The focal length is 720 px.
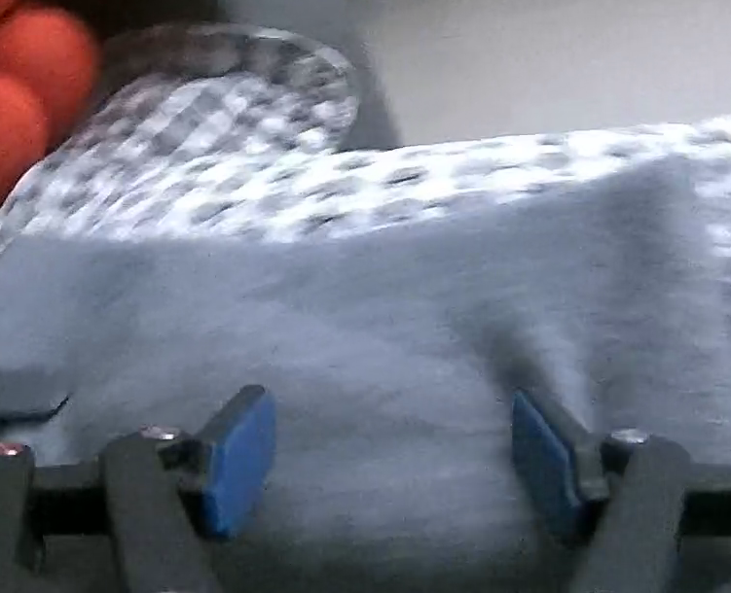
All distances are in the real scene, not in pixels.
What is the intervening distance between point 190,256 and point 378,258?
0.075 metres

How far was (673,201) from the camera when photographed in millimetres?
180

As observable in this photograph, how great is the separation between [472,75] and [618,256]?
1148mm

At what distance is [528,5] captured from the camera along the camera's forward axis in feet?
4.512

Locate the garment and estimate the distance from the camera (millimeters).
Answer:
(349,304), 214 millimeters

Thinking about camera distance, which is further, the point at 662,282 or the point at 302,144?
the point at 302,144

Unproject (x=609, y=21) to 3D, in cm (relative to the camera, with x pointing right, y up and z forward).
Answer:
(45.3, 50.4, 121.7)

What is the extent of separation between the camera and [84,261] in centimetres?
26.4

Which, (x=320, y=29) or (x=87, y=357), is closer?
(x=87, y=357)

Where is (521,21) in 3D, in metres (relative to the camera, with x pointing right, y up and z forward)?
(0.307, 0.540, 1.333)

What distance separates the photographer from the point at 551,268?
0.627ft

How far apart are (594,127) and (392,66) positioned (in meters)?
0.505

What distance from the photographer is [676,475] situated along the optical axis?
0.275ft

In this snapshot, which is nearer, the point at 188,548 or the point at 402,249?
the point at 188,548

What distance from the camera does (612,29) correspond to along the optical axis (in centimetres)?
120.0

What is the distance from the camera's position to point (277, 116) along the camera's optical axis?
548 mm

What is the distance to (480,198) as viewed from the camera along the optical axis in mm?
299

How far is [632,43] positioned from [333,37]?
27.93 inches
